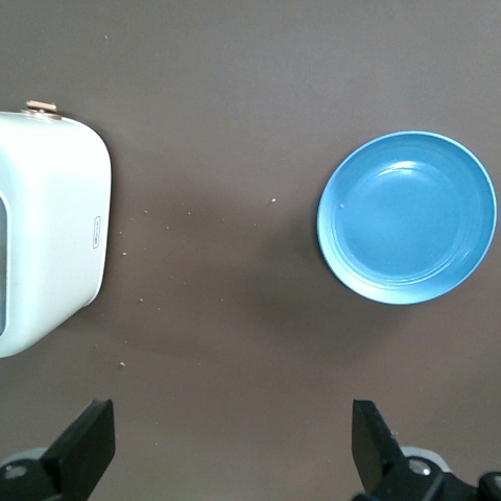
What 3D move, in the hand's own frame, puts the fingertips on the blue plate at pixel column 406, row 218? Answer in mm.
right: 181, up: 77 and forward: 317
sideways move needed to align with the white toaster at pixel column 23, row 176? Answer in mm.
left: 184
How far in the gripper's pointing direction does the white toaster lie beyond the fingertips? Answer in mm.
174
